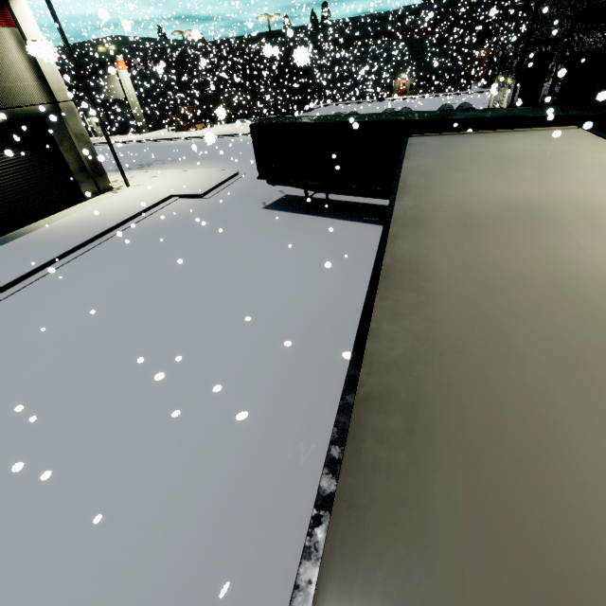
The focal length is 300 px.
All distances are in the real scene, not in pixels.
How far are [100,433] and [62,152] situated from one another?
18.3 metres

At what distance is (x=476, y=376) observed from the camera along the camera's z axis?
52.6 inches

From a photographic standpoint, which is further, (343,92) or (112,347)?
(343,92)

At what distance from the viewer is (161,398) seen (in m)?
6.39

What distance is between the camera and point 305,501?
15.0 ft

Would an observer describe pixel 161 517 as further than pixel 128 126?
No

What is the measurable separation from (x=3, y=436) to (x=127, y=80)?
51.3 metres

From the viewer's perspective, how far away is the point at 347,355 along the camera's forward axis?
3.51 meters

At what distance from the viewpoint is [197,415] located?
5969 millimetres

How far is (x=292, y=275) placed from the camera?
32.1 ft

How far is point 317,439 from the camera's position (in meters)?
5.33

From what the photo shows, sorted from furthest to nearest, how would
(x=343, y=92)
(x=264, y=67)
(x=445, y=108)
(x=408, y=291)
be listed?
(x=343, y=92) → (x=264, y=67) → (x=445, y=108) → (x=408, y=291)

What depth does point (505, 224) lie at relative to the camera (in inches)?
96.4

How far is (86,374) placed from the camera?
7.15 meters

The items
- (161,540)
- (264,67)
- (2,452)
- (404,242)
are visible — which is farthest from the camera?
(264,67)

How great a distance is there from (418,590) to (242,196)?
1780 centimetres

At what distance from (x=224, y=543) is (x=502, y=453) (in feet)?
15.2

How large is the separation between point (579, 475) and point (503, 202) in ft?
8.35

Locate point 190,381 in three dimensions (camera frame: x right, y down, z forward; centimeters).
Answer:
(-248, 172, 669)

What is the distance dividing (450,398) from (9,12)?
23823mm

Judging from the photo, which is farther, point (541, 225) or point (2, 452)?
point (2, 452)

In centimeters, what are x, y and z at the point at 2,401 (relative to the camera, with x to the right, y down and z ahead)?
(-669, 220, 674)

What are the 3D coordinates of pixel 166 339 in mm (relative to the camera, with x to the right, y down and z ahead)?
(-3558, 948, 7879)
